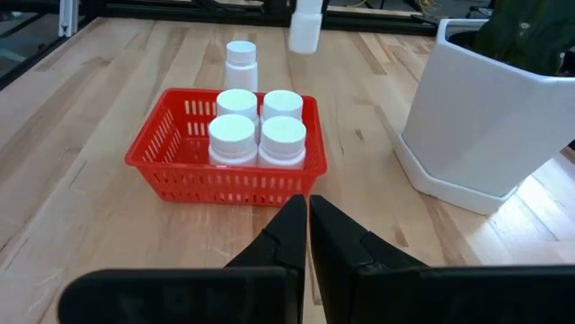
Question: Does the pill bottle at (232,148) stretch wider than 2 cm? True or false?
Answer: true

